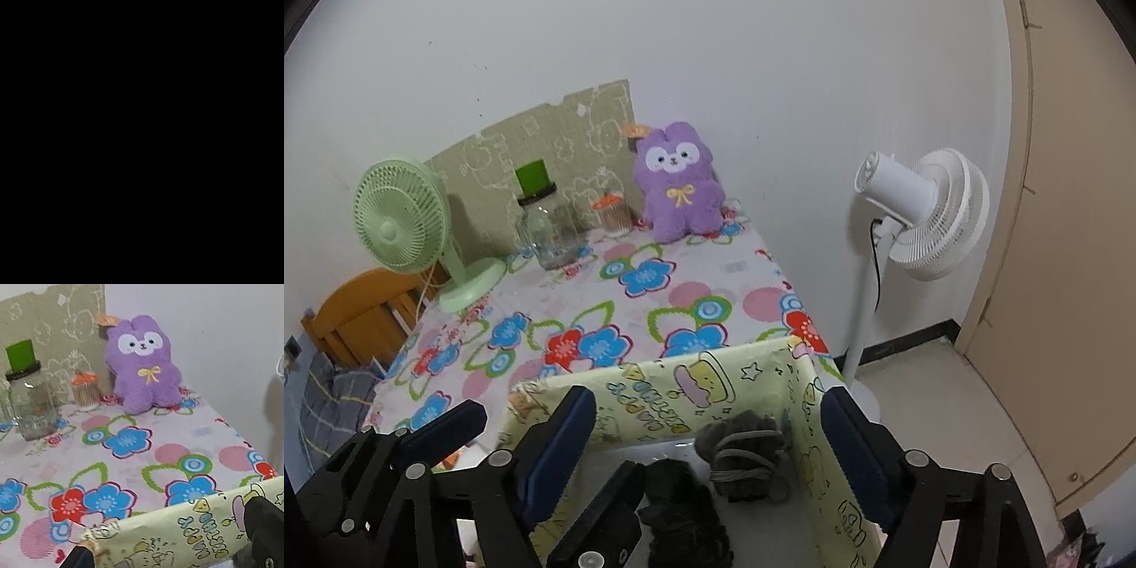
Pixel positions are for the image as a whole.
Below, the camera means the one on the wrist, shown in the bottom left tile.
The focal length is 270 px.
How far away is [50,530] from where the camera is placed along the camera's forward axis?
307 mm

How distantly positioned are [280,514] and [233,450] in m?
0.33

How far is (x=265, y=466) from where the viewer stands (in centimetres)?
35.3

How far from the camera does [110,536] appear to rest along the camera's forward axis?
175 millimetres

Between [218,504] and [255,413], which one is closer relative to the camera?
[218,504]

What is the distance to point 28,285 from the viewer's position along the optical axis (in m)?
0.50

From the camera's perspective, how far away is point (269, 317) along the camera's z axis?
2.157ft

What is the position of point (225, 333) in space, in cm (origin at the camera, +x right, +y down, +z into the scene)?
(20.4, -24.7, 65.8)

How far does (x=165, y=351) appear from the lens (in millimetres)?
544

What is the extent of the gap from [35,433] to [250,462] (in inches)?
15.32

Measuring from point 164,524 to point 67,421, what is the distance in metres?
0.42

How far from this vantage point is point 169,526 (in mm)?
181

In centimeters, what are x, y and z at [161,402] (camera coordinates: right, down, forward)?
(3.7, -4.5, 53.5)

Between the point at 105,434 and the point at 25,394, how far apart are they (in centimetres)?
16.8

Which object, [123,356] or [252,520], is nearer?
[252,520]

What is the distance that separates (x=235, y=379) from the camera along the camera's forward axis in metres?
0.73
